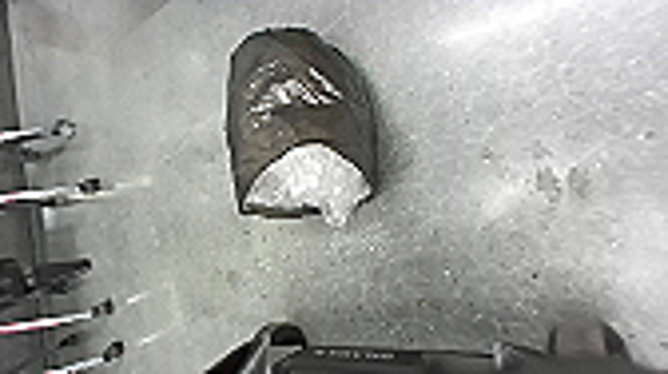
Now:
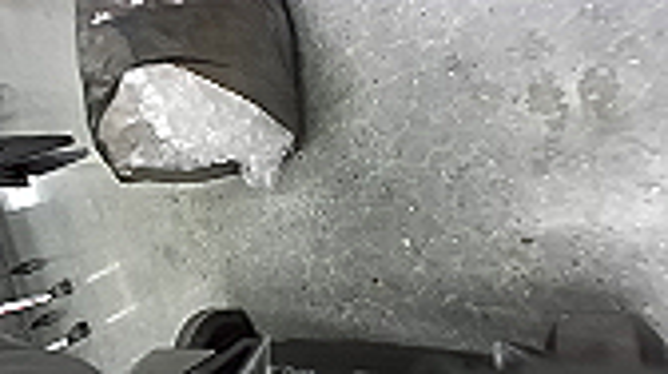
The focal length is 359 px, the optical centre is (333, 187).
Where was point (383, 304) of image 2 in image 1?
[426, 321]
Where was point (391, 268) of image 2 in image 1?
[435, 293]
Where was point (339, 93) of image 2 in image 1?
[403, 164]
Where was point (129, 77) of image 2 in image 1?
[293, 150]
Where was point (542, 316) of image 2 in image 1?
[546, 329]
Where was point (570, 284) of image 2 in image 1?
[564, 306]
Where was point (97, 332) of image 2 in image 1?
[131, 352]
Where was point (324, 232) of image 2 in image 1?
[381, 264]
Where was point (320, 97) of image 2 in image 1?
[387, 165]
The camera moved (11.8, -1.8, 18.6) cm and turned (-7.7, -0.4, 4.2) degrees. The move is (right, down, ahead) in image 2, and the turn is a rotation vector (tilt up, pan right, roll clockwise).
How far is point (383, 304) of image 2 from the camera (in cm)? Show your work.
Same point in image 1: (426, 321)
Lens distortion: small
With the camera's turn undone = (426, 321) rotated by (7.7, 0.4, -4.2) degrees = (433, 262)
Parallax in x = 433 - 383 = 50 px
Pixels from centre = 433 - 333 = 100 px
Depth = (focal length · move right - pixels from centre · move ahead) / parallax = (359 · 11.8 - 100 · 18.6) / 50 = (4236.2 - 1860) / 50 = 2376.2 / 50 = 47.5 cm
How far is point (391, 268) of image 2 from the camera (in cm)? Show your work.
Same point in image 1: (435, 293)
Lens distortion: small
With the camera's turn undone = (435, 293) rotated by (7.7, 0.4, -4.2) degrees = (440, 235)
Parallax in x = 440 - 391 = 49 px
Pixels from centre = 440 - 333 = 107 px
Depth = (focal length · move right - pixels from centre · move ahead) / parallax = (359 · 11.8 - 107 · 18.6) / 49 = (4236.2 - 1990.2) / 49 = 2246 / 49 = 45.8 cm
